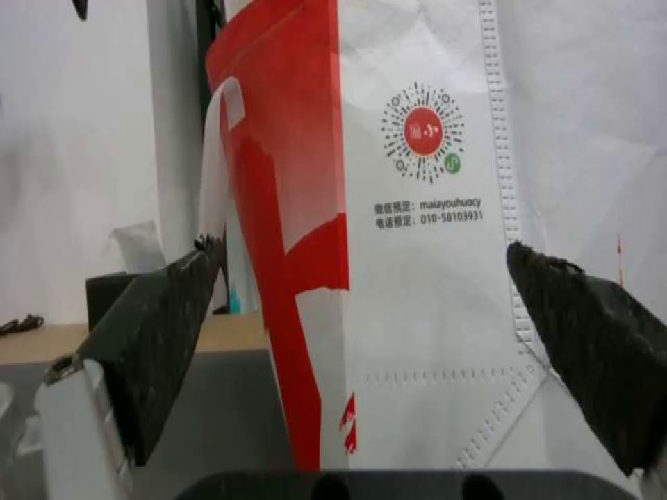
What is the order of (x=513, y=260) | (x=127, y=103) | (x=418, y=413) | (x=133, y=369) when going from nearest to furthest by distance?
(x=133, y=369) → (x=513, y=260) → (x=418, y=413) → (x=127, y=103)

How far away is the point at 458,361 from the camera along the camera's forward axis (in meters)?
0.186

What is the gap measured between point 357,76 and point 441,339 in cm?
12.3

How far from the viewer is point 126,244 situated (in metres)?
0.748

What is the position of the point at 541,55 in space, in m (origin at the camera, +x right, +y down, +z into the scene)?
(0.121, -0.085, 0.199)

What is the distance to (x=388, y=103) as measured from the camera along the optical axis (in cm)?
19.6

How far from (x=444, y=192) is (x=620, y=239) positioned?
0.106m

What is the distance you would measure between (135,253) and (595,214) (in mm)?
824

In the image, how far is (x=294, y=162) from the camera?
209 millimetres

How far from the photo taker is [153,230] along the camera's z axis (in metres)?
0.746

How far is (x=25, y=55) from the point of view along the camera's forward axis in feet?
2.761

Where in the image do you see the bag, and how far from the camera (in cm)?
(416, 291), 18.7 cm

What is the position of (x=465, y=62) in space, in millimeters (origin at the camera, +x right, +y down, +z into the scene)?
(78, -83, 203)

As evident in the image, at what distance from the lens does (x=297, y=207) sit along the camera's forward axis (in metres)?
0.207

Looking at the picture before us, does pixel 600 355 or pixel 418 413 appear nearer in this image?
pixel 600 355

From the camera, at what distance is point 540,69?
19.8 cm

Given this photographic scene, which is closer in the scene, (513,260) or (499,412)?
(513,260)

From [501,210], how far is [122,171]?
923 mm
